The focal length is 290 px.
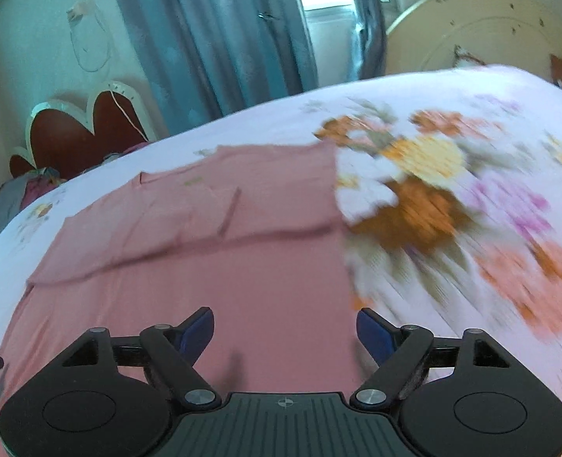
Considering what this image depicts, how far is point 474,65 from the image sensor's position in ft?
3.46

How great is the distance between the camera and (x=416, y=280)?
212 millimetres

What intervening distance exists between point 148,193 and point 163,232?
0.14 meters

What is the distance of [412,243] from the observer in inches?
9.49

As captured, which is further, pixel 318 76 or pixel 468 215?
pixel 318 76

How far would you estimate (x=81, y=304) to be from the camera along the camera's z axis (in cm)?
28.5

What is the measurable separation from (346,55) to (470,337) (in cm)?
150.6

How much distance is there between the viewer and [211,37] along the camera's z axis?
113.9 cm

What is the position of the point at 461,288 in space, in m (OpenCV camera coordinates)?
(0.140, 0.045, 0.192)

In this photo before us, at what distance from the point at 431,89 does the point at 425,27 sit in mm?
988

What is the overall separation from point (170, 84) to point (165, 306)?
1363 mm

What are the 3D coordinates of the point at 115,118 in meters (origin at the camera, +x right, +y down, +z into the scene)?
(-0.943, -0.639, 1.390)

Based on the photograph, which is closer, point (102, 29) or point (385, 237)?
point (385, 237)

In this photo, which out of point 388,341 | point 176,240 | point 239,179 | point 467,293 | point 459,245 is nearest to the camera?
point 388,341

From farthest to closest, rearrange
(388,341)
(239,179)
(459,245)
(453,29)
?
(453,29) > (239,179) > (459,245) > (388,341)

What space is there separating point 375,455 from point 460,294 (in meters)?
0.19

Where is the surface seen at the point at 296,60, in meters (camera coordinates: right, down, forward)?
(0.068, -0.778, 1.185)

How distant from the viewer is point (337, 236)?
269 mm

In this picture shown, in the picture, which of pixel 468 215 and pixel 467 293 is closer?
pixel 467 293

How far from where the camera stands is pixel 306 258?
25.8 cm

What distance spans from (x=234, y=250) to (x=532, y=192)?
1.112 feet

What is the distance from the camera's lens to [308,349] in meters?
0.19

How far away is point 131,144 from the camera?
1.50 meters
